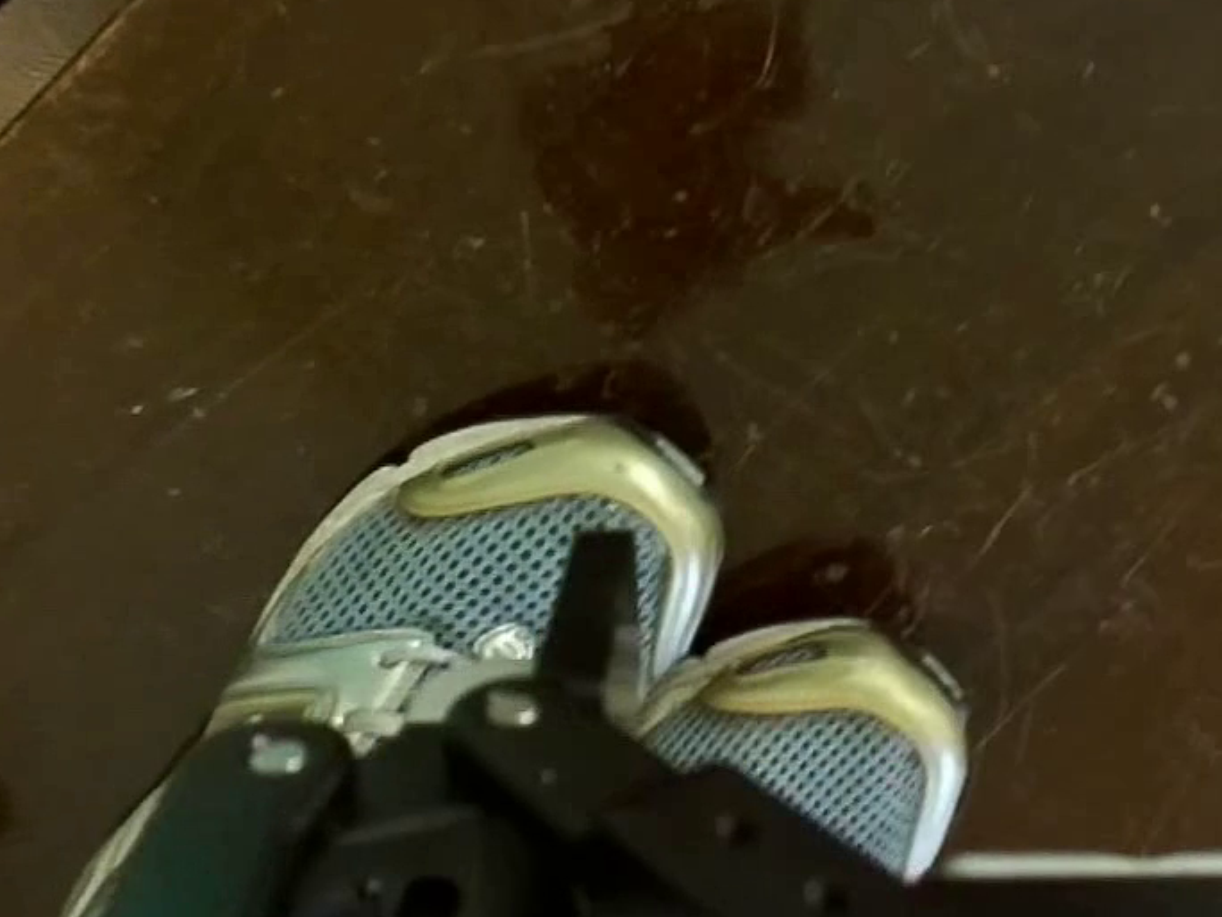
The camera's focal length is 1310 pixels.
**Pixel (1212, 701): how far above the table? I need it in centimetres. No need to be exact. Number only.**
0

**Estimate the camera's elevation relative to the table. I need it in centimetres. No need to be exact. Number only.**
38

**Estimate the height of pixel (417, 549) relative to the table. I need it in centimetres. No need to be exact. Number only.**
6

